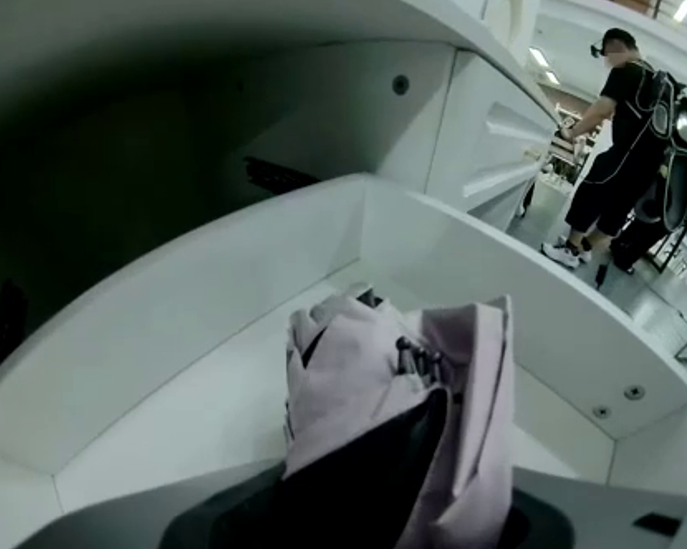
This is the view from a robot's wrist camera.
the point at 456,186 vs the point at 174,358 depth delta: 95 millimetres
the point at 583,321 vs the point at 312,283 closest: the point at 583,321
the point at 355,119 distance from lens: 203 millimetres
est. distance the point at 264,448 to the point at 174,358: 79 millimetres
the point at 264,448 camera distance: 108 millimetres
